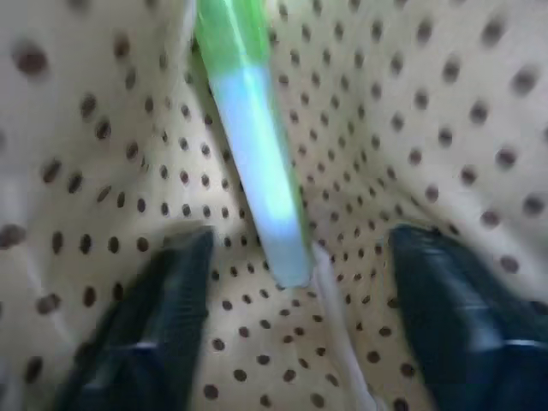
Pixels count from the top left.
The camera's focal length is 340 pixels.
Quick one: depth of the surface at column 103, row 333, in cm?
Approx. 6.4 cm.
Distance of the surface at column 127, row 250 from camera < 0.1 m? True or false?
True.
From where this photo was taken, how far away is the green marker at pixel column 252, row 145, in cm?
Approx. 10.2 cm.
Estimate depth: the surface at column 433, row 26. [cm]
Approx. 7.5 cm.
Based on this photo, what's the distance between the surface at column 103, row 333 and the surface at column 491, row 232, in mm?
Approx. 83 mm.
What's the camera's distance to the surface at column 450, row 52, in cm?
Approx. 7.4 cm.
